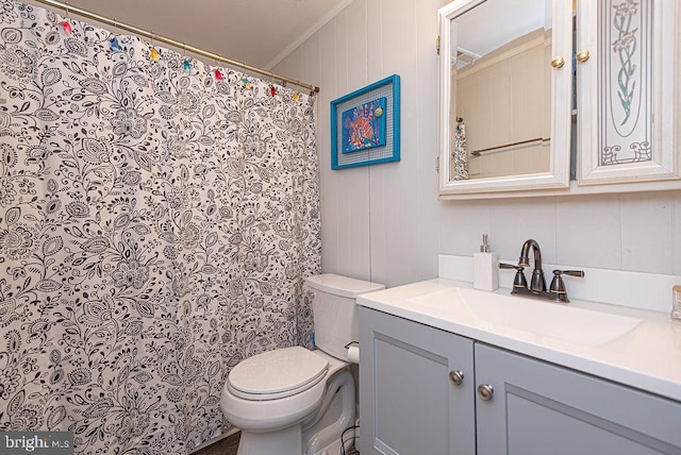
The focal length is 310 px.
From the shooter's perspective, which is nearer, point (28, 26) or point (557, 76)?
point (557, 76)

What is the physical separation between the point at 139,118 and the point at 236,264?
822 millimetres

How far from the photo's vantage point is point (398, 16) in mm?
1469

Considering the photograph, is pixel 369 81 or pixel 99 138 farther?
pixel 369 81

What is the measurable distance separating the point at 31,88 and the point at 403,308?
1.54 metres

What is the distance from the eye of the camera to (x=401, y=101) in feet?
4.87

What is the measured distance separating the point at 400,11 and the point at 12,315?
1996mm

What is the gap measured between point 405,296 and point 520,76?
82 cm

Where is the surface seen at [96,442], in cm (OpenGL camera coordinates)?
(-100, -88, -128)

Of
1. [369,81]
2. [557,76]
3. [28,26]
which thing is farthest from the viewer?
[369,81]

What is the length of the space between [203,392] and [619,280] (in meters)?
1.77

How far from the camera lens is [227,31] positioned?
6.66 ft

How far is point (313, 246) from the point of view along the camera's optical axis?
2004 mm

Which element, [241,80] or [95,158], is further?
[241,80]

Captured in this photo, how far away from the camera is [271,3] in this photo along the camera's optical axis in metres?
1.75

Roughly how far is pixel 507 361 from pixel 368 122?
1.30m

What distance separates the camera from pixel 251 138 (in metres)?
1.77

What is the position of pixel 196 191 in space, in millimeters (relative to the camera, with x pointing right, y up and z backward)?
(-714, 177, -1545)

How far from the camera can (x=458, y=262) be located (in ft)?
4.13

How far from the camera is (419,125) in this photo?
1.41 m

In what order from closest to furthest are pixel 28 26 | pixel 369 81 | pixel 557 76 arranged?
1. pixel 557 76
2. pixel 28 26
3. pixel 369 81

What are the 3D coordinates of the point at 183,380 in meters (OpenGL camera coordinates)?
(-0.76, -0.73, -1.50)

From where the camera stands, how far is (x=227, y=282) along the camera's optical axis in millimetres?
1646
